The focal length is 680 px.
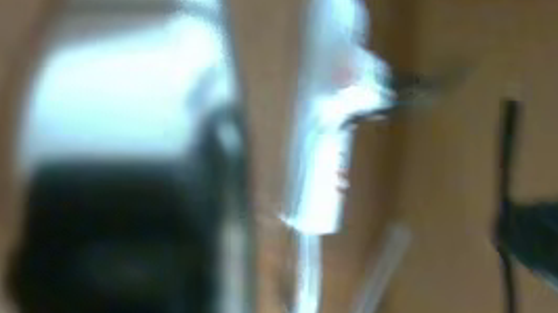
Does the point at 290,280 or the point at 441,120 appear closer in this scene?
the point at 290,280

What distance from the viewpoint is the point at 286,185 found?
0.566 meters

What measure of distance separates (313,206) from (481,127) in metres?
0.459

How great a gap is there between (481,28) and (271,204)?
569 mm

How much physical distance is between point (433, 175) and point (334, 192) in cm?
39.6

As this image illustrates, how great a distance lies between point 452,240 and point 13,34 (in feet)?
2.495

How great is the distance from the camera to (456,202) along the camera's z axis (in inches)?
37.35

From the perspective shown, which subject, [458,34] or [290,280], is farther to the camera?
[458,34]

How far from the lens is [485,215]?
0.936 metres

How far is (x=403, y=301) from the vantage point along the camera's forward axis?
955 mm

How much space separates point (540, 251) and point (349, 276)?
1.566 feet

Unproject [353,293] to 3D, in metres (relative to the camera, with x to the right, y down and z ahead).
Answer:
(0.079, 0.150, 0.769)

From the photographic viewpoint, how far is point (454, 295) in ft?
3.063

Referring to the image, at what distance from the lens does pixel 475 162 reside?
0.953m

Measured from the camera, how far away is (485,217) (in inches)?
36.80

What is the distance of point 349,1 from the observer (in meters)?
0.616

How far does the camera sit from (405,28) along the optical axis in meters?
0.905

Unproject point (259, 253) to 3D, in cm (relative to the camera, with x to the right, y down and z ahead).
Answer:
(-1.7, 7.4, 52.6)

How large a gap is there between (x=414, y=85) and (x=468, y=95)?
0.247 ft

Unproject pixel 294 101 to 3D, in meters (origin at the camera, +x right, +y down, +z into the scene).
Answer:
(0.011, -0.045, 0.574)
